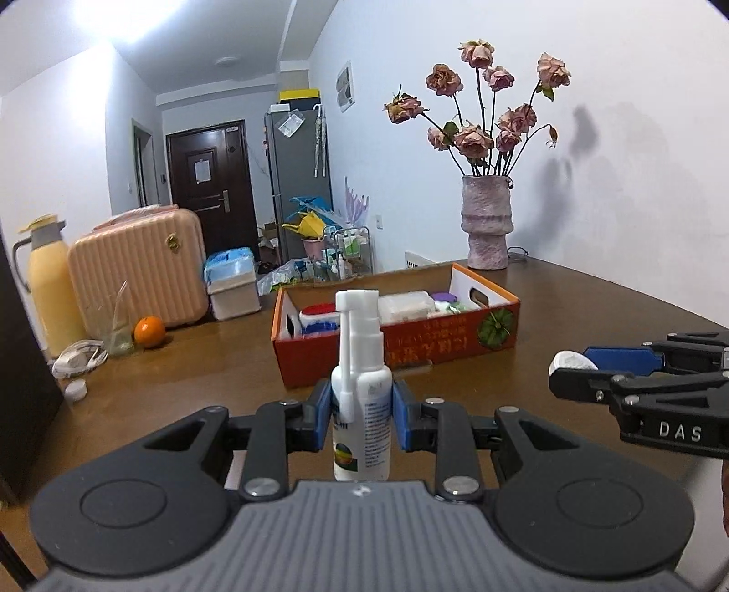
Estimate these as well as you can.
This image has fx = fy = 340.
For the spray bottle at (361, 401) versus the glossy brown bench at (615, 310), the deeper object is the glossy brown bench.
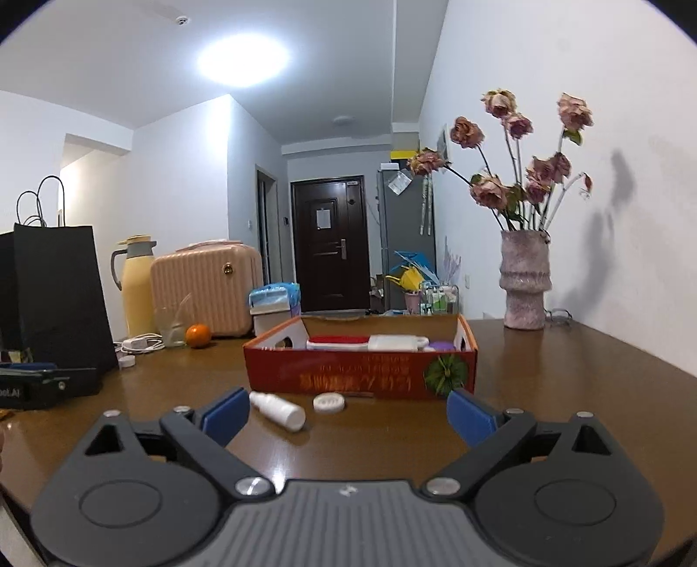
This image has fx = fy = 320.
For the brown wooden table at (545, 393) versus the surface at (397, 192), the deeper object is the surface at (397, 192).
